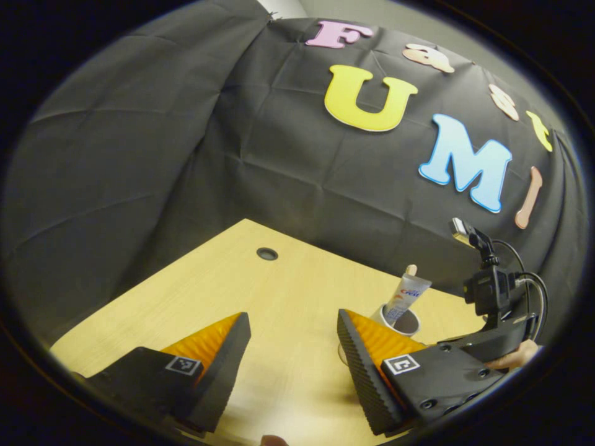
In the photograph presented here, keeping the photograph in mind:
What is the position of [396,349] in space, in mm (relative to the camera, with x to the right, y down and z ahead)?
(55, 77, 77)

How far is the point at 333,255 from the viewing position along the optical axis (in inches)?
25.88

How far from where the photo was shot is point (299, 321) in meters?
0.338

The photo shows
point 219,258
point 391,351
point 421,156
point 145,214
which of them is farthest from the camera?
point 145,214

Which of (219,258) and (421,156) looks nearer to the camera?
(219,258)

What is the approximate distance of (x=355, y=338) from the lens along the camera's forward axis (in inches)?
3.77

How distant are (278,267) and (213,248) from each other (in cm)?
17.6

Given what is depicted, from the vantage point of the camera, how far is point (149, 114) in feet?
1.489

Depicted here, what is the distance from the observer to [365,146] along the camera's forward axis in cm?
65.8

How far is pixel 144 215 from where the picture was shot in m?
0.664

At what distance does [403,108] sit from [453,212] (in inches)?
19.68

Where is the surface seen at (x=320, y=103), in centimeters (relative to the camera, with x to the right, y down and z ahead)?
(9.4, -53.9, 65.4)

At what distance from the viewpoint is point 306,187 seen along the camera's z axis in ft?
2.437

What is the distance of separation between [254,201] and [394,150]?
604 mm

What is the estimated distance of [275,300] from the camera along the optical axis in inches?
14.74

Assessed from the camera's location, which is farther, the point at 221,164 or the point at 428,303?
the point at 221,164

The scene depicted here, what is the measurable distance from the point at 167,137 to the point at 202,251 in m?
0.576

